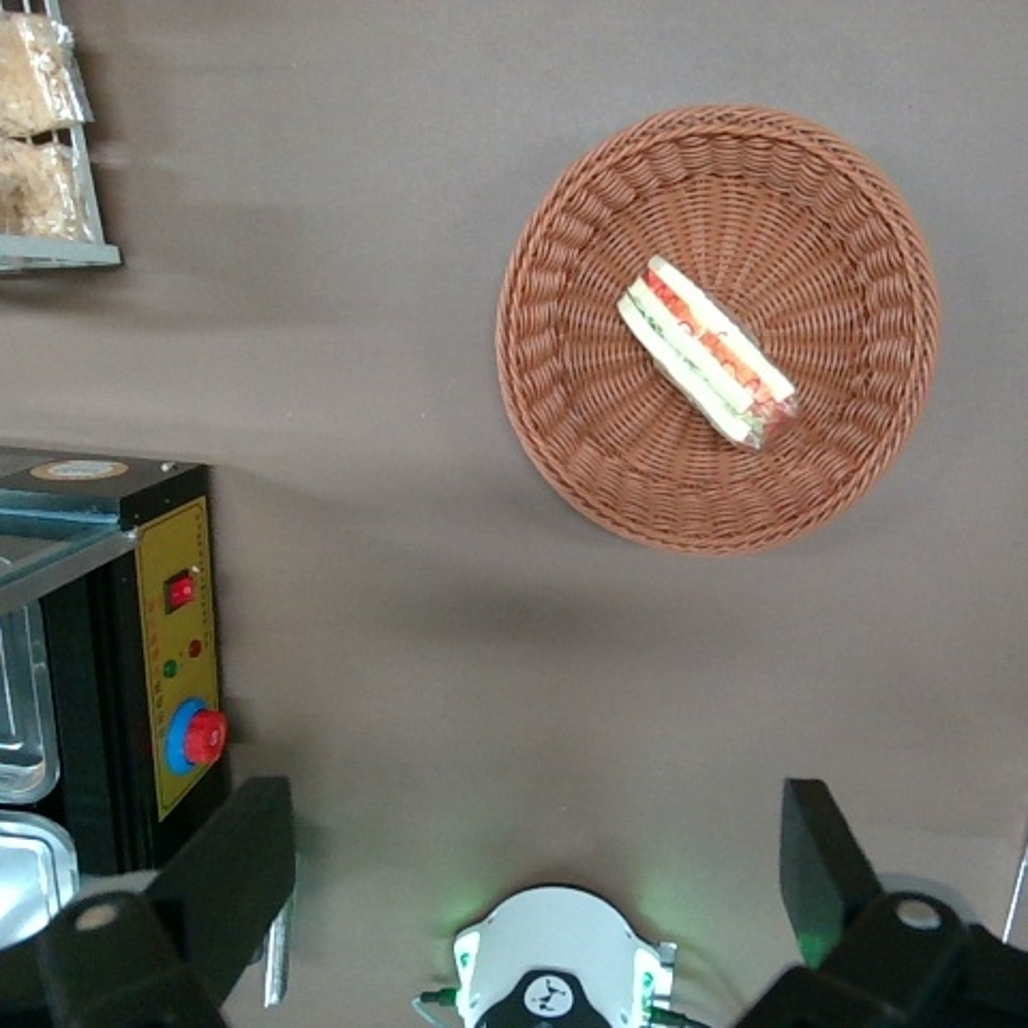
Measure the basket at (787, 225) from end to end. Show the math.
Physical size ≈ 29.0 cm
Edge pixels: (717, 106), (717, 551)
Size in the image = 551 − 106 = 445 px
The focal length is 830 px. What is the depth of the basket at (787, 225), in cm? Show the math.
Distance from the camera = focal length × physical size / size in the image = 830 × 29.0 / 445 = 54.1 cm
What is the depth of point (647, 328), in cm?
54.9
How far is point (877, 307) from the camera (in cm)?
57.0
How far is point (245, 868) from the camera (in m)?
0.129
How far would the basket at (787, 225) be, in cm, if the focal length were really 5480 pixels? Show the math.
Distance from the camera = focal length × physical size / size in the image = 5480 × 29.0 / 445 = 357.1 cm
